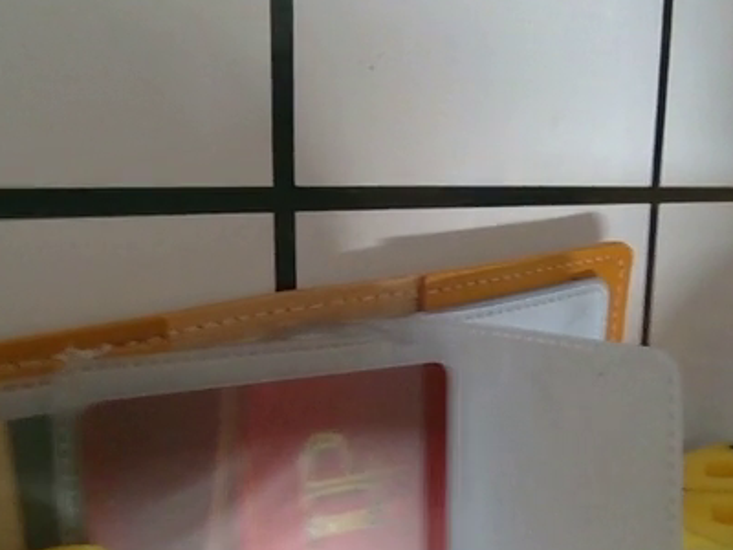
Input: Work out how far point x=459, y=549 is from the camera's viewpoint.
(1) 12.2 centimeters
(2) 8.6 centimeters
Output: (1)
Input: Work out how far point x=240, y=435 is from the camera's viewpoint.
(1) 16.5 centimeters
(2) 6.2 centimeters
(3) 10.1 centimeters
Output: (3)
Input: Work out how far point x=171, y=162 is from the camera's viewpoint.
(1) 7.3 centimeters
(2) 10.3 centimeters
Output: (2)
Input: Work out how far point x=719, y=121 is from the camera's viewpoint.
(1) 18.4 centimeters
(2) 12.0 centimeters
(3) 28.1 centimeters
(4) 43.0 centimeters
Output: (1)
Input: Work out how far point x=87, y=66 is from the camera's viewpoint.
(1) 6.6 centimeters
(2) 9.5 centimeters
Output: (2)
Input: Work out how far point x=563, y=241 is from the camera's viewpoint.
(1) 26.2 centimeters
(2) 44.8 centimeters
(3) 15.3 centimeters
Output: (3)
